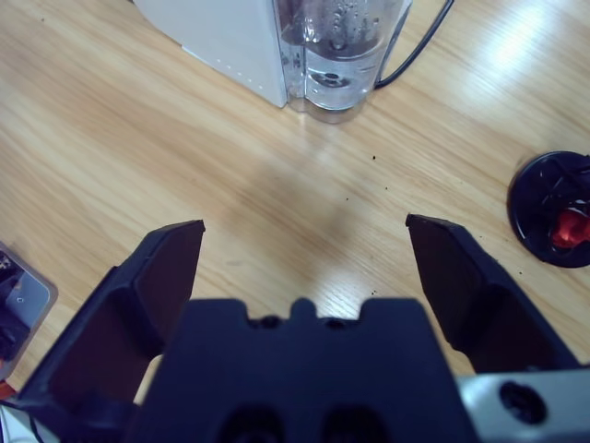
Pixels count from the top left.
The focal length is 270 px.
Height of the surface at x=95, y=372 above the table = 199 mm
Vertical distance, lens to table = 263 mm
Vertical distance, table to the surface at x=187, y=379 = 218 mm
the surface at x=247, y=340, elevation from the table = 212 mm
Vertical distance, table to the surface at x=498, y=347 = 186 mm
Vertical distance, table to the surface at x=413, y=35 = 0 mm
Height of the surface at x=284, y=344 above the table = 213 mm
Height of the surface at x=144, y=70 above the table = 0 mm
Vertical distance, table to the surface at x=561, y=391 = 215 mm
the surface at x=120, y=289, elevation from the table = 193 mm
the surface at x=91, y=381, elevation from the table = 201 mm
